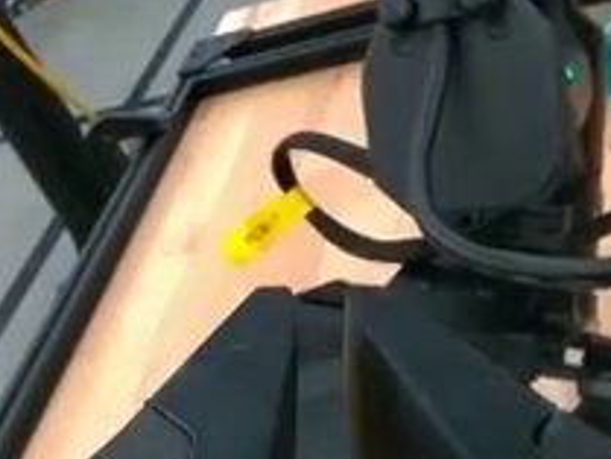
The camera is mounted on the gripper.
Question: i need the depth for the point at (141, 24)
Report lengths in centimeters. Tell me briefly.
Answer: The distance from the camera to the point at (141, 24) is 374.9 cm.

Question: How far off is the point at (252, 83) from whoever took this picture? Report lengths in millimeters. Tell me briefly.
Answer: The point at (252, 83) appears at a camera distance of 829 mm.

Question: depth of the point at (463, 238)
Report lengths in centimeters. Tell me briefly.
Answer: The point at (463, 238) appears at a camera distance of 27.4 cm.

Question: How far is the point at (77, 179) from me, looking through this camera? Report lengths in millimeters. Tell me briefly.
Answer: Measured from the camera, the point at (77, 179) is 1786 mm away.

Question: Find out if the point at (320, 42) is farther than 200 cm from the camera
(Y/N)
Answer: N.

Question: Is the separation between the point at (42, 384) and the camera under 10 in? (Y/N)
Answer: N.

